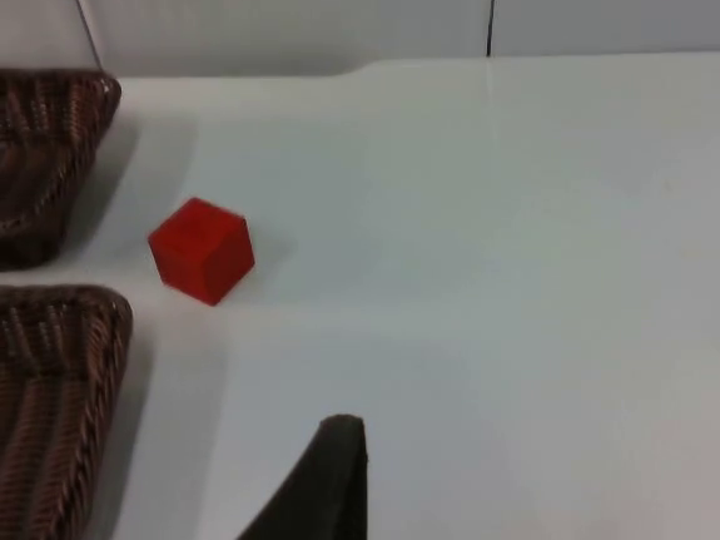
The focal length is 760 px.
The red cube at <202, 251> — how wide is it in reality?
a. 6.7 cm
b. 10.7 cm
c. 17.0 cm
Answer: a.
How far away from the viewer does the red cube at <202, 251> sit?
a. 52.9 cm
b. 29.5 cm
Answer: a.
